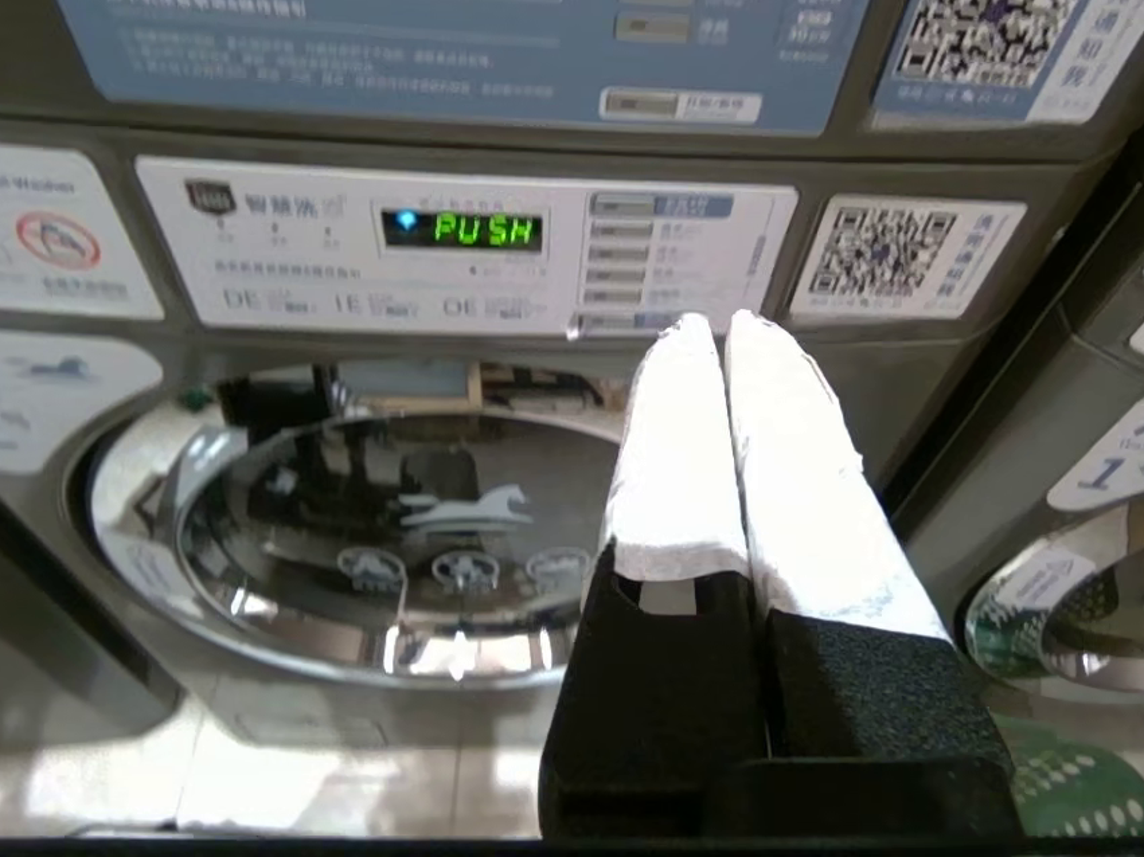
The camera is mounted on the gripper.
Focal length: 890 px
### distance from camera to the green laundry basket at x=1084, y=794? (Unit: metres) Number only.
0.993

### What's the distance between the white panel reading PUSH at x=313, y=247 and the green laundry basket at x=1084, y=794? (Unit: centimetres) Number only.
102.5

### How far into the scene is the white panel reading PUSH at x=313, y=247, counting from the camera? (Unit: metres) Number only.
0.394

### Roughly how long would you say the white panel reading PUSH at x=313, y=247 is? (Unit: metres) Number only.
0.275

